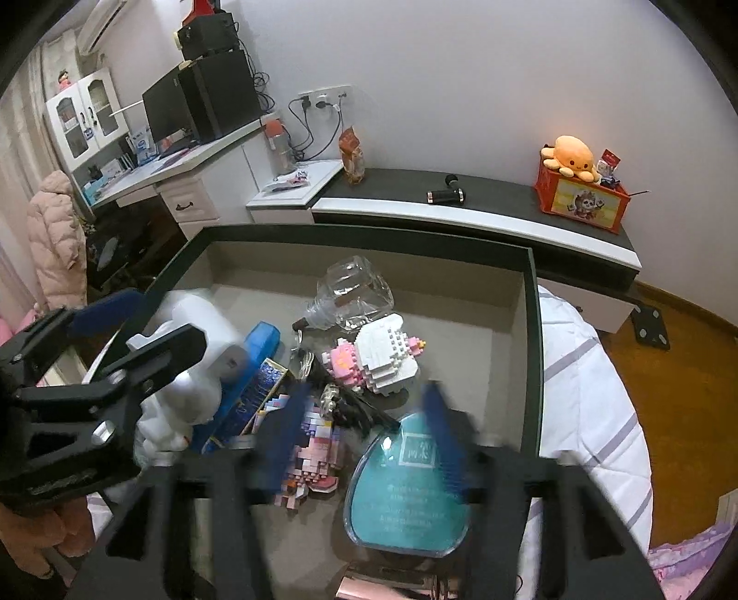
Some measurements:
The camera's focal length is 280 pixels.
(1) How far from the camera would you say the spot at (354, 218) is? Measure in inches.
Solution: Roughly 35.7 in.
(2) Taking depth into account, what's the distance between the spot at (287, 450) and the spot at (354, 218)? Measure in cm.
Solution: Somewhere around 90.9 cm.
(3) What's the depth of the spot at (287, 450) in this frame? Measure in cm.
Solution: The camera is 7.2 cm from the spot at (287, 450).
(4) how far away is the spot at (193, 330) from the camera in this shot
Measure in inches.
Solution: 3.9 in or so.
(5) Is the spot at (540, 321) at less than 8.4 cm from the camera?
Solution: no
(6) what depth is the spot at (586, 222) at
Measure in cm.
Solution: Estimated at 71.2 cm.
